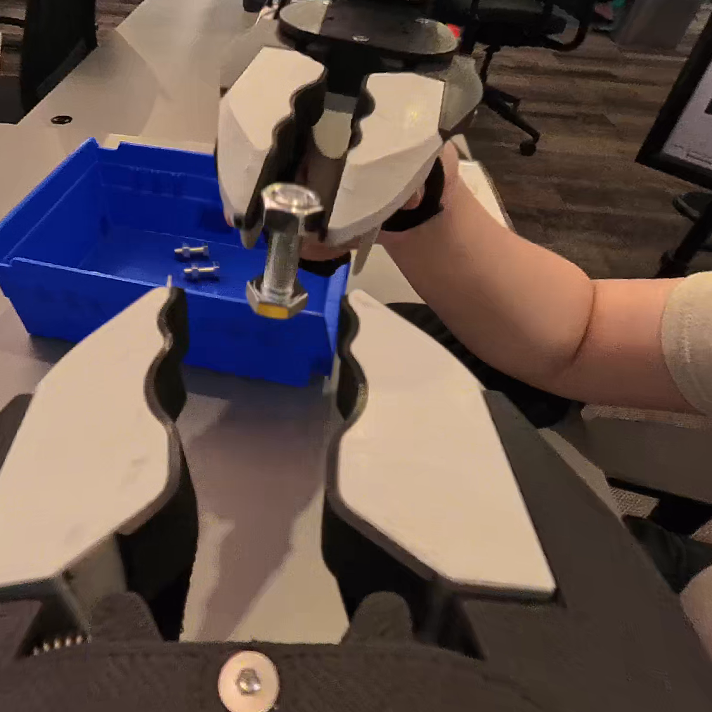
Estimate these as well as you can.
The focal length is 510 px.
So how far away from us is the blue bin @ (117, 234) in this picture? (Unit: mm)
Roughly 541 millimeters from the viewpoint.

What is the depth value of the nut @ (274, 305)? (Unit: mm)
I'd estimate 150 millimeters.

Is the distance from the camera to point (50, 149) smaller than the distance from the camera to point (331, 9)?
nope

Depth-wise, the steel bolt @ (279, 254) or point (236, 388): which comes first?
The steel bolt @ (279, 254) is closer.

